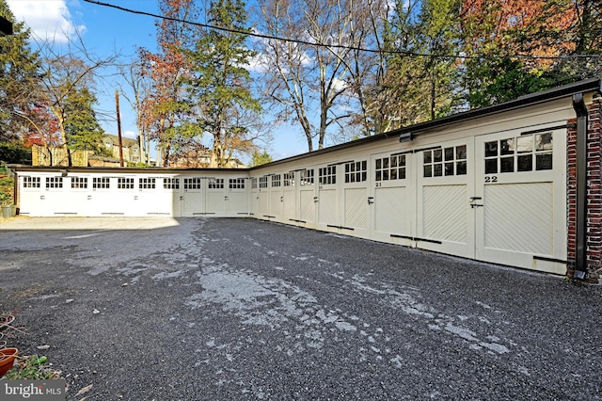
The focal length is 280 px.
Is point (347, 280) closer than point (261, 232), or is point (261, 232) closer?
point (347, 280)

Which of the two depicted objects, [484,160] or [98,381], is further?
[484,160]

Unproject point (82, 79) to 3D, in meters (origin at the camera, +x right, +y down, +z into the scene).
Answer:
(-11.91, -6.58, 15.43)

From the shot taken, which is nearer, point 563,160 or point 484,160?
point 563,160

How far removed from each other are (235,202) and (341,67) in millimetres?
9473

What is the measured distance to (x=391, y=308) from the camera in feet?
9.21

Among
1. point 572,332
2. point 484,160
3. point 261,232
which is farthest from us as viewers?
point 261,232

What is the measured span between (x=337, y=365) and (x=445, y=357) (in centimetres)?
76

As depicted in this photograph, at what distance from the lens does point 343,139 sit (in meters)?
16.2

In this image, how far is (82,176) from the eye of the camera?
12.7 metres

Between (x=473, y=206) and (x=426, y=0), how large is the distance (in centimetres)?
1145

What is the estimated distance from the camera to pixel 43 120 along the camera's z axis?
15398 mm

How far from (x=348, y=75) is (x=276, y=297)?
49.6ft

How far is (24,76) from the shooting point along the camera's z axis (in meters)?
14.6

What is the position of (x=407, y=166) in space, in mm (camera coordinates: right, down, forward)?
(2206, -709, 5855)

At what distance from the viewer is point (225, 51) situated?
1548cm

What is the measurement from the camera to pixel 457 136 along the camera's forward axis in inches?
195

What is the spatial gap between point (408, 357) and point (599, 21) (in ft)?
35.4

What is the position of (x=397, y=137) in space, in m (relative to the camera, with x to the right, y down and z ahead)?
(2.06, -1.33, 6.05)

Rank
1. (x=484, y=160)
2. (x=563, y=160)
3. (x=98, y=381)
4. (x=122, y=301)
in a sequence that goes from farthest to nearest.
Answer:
(x=484, y=160), (x=563, y=160), (x=122, y=301), (x=98, y=381)

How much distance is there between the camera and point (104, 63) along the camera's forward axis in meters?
15.3

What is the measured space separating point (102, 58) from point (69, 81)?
2161mm

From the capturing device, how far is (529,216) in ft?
13.3
